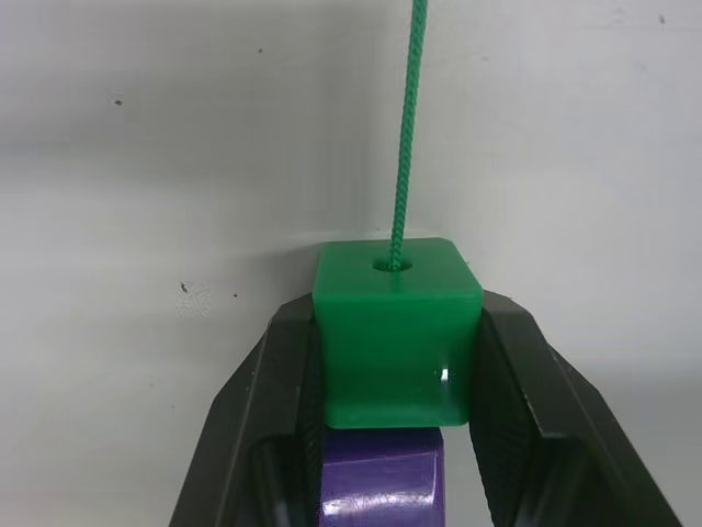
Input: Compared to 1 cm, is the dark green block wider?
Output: Yes.
